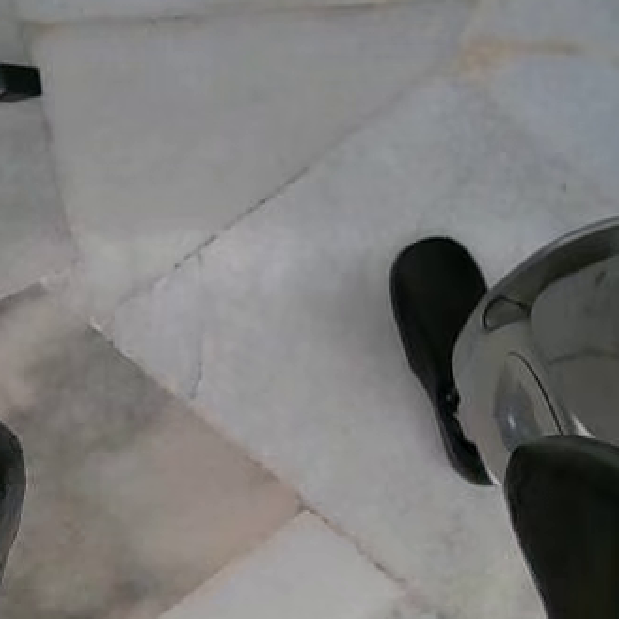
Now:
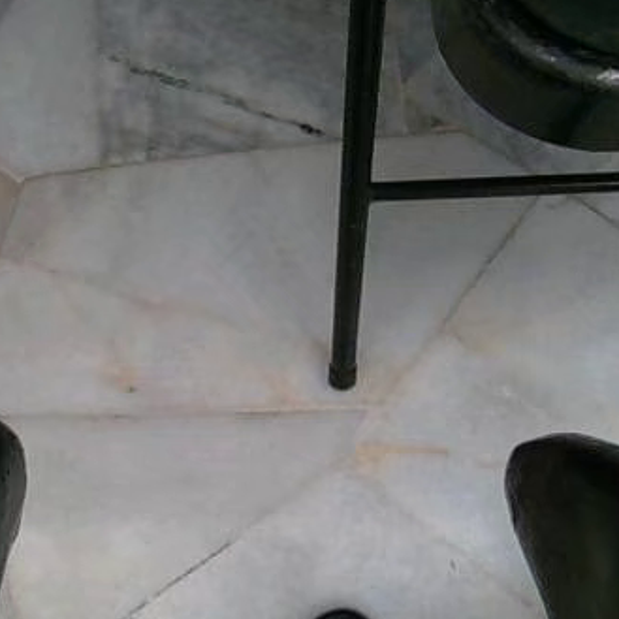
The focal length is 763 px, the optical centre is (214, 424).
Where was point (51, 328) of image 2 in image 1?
out of view
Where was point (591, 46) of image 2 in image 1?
out of view
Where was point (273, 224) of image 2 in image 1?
out of view
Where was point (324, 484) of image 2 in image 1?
[421, 94]
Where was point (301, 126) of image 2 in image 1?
out of view
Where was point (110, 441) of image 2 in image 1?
[170, 50]
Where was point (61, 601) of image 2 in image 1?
[123, 237]
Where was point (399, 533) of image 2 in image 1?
[506, 151]
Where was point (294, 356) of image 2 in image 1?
out of view
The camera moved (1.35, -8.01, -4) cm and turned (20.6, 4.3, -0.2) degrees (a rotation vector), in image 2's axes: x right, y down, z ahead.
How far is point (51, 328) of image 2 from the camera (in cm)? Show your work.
Match in image 1: out of view, so can't triangulate
Depth by eye: about 69.9 cm
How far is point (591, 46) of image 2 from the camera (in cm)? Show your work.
Match in image 1: out of view, so can't triangulate
Depth by eye: about 26.2 cm
